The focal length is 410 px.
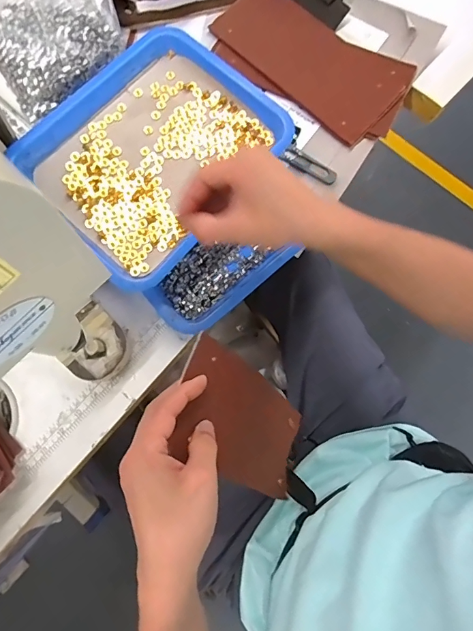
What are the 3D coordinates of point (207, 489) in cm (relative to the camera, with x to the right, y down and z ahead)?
(-2.1, 12.6, 30.0)

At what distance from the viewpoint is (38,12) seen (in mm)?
470

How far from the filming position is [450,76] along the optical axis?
1.12m

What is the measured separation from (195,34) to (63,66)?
18.6cm

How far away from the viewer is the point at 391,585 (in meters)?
0.28

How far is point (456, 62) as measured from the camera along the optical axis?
108.1 centimetres

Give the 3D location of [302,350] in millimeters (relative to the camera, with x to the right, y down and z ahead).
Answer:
(103, 54, 650)

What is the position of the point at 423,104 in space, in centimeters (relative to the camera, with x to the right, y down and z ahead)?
(24.7, -28.0, 54.2)

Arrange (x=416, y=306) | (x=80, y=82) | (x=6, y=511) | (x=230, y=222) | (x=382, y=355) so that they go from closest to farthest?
(x=230, y=222) < (x=416, y=306) < (x=6, y=511) < (x=80, y=82) < (x=382, y=355)

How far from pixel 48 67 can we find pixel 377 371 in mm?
604

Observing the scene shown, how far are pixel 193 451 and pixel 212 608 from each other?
0.38m

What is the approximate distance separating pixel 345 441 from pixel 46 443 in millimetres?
376

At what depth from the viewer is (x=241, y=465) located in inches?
16.92

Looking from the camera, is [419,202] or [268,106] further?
[419,202]

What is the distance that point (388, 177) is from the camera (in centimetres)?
132.3

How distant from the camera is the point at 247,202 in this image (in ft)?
1.06

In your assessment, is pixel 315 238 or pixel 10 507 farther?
pixel 10 507

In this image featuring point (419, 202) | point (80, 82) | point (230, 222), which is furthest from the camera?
point (419, 202)

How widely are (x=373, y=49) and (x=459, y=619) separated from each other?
60.7 centimetres

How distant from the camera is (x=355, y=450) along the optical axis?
548 mm

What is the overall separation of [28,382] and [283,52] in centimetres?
51.8

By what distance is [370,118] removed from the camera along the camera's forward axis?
52.4 centimetres
